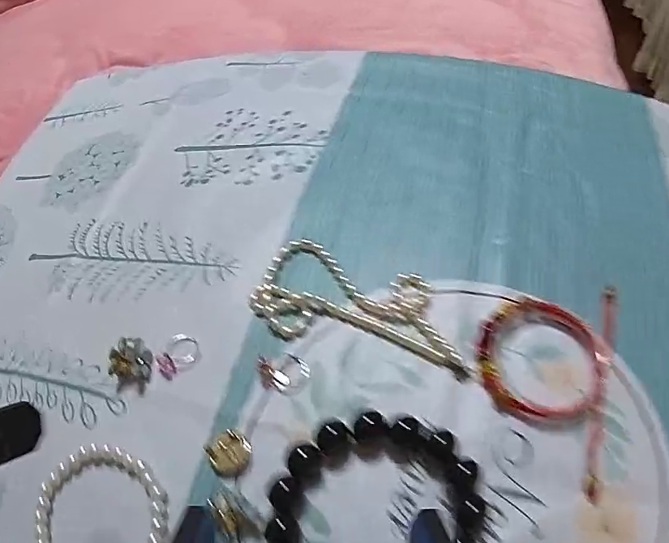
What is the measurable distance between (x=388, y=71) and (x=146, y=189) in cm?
20.3

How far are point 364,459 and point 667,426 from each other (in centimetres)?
15.0

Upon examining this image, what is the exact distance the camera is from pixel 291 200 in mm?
296

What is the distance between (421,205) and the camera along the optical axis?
283 millimetres

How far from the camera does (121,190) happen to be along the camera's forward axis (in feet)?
1.07

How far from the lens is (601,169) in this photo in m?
0.29

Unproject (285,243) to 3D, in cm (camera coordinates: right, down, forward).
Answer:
(-2.7, -1.6, 27.6)

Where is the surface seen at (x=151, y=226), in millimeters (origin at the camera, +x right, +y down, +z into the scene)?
(-114, -32, 300)

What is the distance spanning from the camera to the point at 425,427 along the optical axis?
20.1cm

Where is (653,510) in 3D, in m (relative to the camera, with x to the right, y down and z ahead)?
(0.147, 0.096, 0.171)

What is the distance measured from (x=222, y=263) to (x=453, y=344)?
132 mm

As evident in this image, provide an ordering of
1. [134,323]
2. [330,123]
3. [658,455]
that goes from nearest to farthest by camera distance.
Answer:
[658,455]
[134,323]
[330,123]

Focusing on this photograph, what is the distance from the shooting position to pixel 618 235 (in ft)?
0.86

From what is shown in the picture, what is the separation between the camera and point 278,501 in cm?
18.4

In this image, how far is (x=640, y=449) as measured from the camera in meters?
0.19

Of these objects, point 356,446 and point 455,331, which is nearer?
point 356,446

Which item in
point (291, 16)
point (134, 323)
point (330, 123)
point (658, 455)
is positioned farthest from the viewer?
point (291, 16)

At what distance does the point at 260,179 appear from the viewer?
1.019 feet

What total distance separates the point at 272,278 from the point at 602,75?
59.2 cm

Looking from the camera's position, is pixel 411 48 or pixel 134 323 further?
pixel 411 48

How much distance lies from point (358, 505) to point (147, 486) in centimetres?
9.8

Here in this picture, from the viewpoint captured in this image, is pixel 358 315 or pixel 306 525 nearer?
pixel 306 525

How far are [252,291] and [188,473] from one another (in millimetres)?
99
